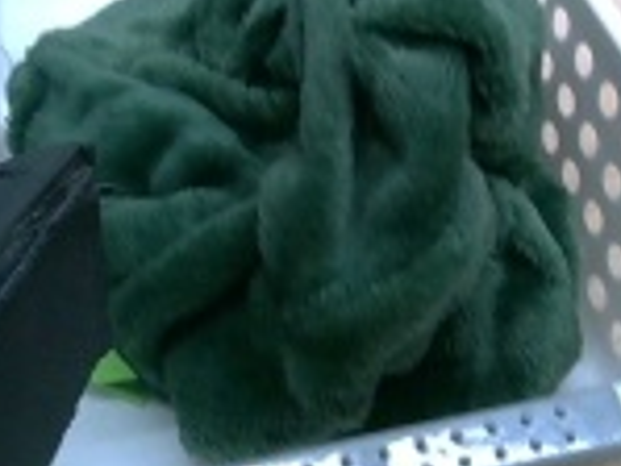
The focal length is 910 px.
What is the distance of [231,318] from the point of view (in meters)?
0.205

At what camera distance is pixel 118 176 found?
235 millimetres

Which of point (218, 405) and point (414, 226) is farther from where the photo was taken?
point (218, 405)

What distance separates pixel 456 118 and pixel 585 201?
0.076 metres

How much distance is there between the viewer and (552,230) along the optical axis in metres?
0.223

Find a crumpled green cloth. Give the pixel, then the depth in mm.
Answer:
[318, 189], 184 mm

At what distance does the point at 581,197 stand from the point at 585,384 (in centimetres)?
4.9

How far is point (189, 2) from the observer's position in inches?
10.68

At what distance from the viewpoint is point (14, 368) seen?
78 millimetres

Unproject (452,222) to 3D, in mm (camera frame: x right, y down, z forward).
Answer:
(28, -2, 179)

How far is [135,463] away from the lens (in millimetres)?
226

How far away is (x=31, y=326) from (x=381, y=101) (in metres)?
0.113

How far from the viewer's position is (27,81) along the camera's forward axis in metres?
0.250

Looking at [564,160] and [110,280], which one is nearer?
[110,280]

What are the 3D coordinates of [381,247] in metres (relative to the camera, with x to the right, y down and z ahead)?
(0.014, 0.003, 0.179)

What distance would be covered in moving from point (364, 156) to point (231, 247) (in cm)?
3.7

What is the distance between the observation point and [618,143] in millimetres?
220

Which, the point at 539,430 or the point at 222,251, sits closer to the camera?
the point at 539,430
